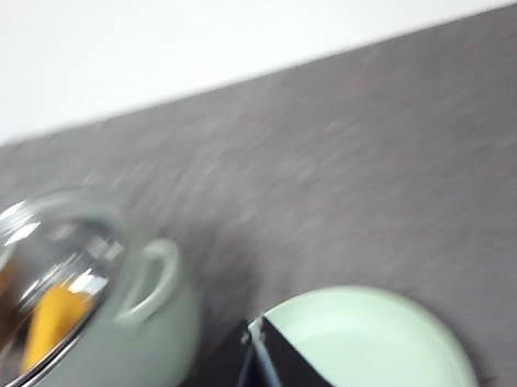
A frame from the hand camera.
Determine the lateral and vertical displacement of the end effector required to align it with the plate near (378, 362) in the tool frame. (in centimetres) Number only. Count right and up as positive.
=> (9.3, -15.2)
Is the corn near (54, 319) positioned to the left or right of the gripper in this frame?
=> left
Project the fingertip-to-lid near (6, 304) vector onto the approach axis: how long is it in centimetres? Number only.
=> 31.9
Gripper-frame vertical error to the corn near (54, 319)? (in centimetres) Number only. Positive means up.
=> -16.0
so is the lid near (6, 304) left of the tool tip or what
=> Yes
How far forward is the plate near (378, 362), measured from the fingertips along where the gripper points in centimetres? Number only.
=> 19.8
